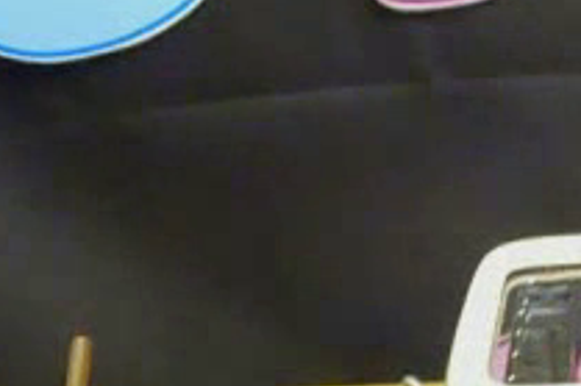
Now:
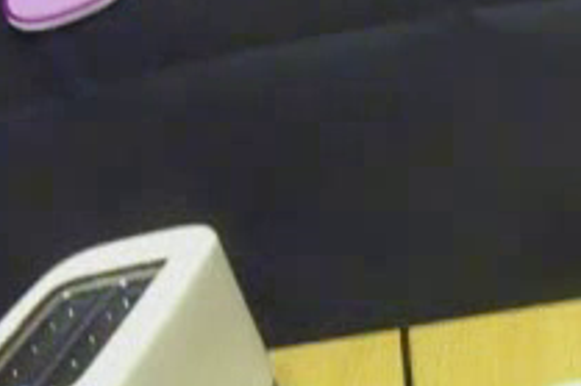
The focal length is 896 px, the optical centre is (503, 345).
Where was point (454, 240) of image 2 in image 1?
out of view
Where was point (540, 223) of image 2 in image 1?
out of view
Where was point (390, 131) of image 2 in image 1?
out of view
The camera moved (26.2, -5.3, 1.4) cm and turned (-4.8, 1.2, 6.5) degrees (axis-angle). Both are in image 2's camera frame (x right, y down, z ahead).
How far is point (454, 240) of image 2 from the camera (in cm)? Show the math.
In image 1: out of view, so can't triangulate
Estimated depth ~ 80.3 cm
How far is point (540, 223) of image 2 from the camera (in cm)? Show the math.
In image 1: out of view, so can't triangulate
Estimated depth ~ 80.0 cm
